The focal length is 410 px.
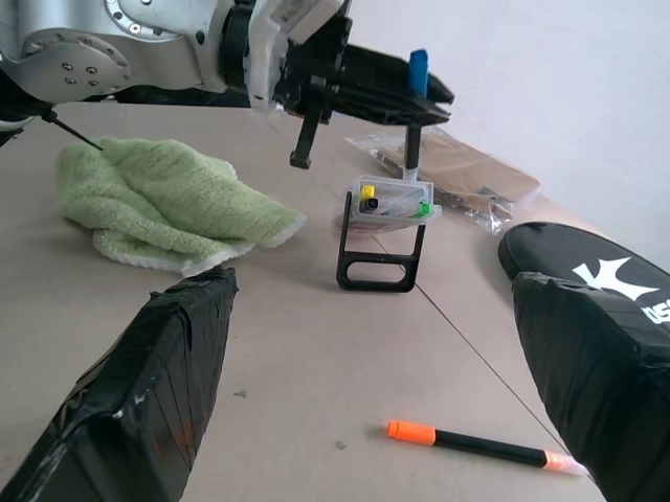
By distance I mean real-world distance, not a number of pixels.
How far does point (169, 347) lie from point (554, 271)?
42.7 centimetres

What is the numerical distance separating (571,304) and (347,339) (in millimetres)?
258

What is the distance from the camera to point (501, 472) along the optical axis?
0.854 ft

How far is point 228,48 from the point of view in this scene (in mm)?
237

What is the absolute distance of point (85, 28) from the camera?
0.22m

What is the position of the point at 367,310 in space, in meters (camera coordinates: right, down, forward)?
(0.033, 0.051, 0.358)

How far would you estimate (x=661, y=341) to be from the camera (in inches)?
2.47

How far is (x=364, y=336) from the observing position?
0.33m

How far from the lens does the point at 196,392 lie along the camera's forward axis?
7.5 cm

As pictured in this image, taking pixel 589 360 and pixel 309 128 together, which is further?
pixel 309 128

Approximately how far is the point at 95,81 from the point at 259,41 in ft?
0.35

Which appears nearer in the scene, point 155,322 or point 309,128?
point 155,322

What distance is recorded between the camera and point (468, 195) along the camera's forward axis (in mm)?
528

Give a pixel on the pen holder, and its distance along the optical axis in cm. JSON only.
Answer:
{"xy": [395, 201], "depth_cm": 33.4}

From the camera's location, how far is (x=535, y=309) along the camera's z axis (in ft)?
0.29

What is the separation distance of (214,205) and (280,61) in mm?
154

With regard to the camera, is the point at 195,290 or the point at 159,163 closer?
the point at 195,290

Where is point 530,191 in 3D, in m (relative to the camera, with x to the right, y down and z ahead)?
(0.276, -0.082, 0.565)
